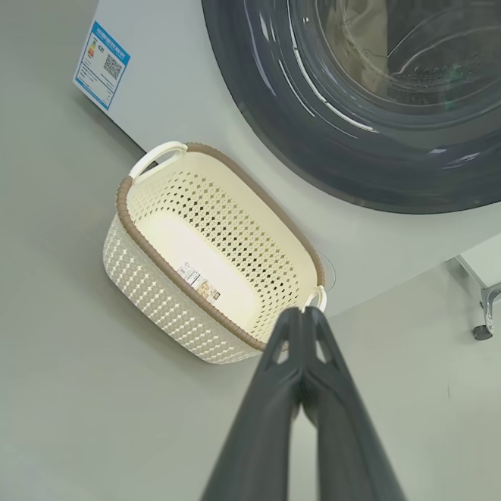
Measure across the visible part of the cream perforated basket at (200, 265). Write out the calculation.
Actual size ≈ 24.9 cm
Edge pixels: (149, 317), (268, 197)
Apparent size = sqrt((268 - 149)^2 + (317 - 197)^2) = 169 px
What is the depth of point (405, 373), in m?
0.87
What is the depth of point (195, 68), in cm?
49.2
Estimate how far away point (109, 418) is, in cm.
42.1
